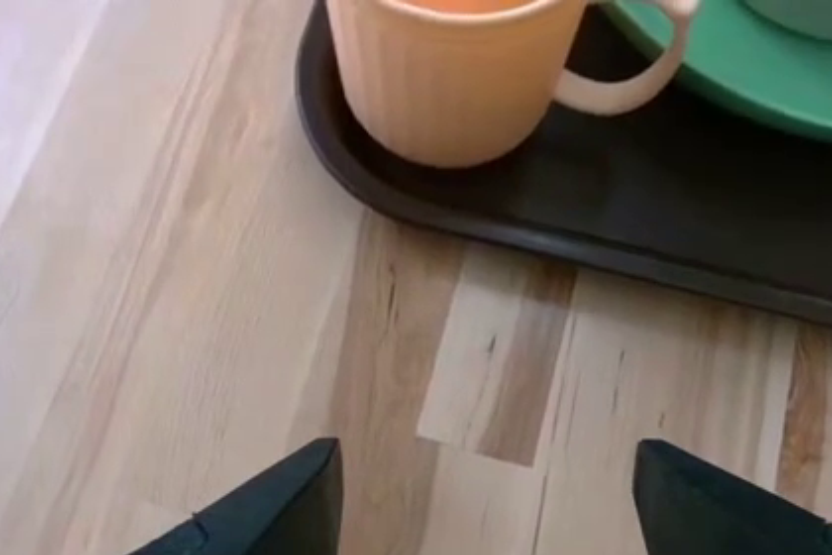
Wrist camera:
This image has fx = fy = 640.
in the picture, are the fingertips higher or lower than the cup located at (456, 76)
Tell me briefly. The fingertips are lower in the picture.
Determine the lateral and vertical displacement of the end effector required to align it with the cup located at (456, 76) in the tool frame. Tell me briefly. Shift 0.006m left and 0.070m up.
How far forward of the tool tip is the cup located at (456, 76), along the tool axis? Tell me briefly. Something like 0.113m.
